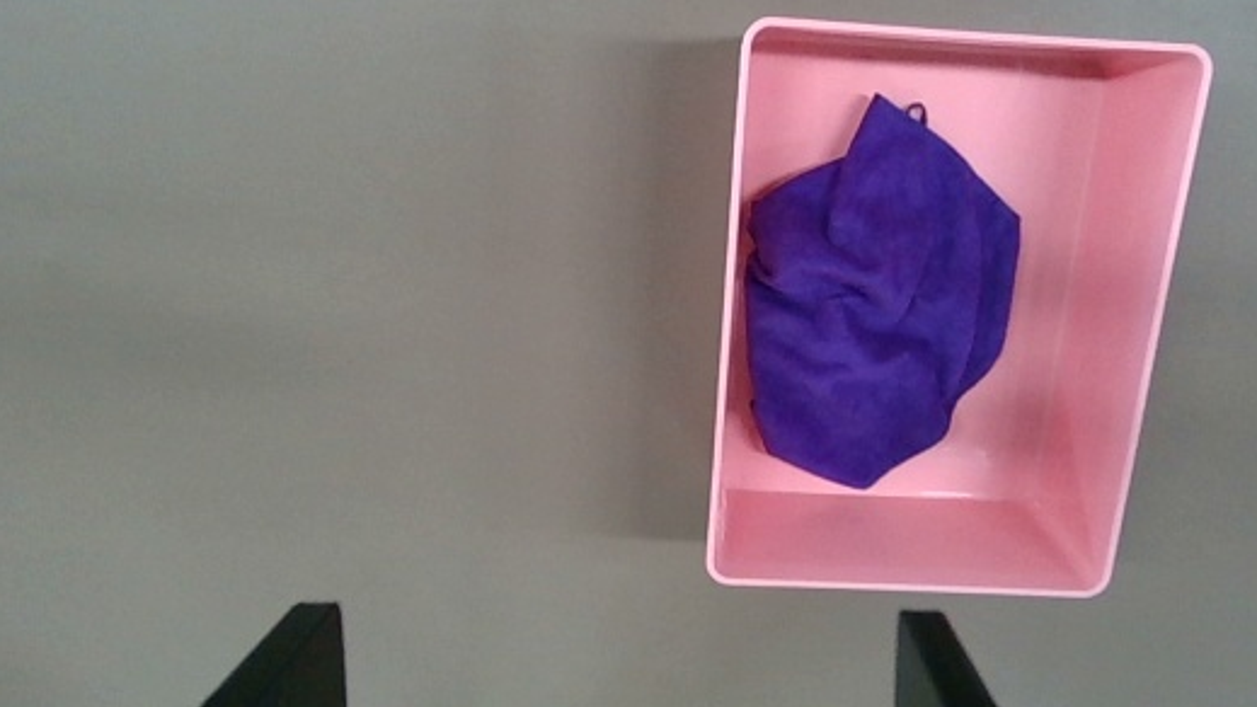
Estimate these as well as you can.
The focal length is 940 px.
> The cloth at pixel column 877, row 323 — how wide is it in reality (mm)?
204
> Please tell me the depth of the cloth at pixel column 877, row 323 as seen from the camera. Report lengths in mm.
593
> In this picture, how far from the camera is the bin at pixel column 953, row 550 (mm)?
592
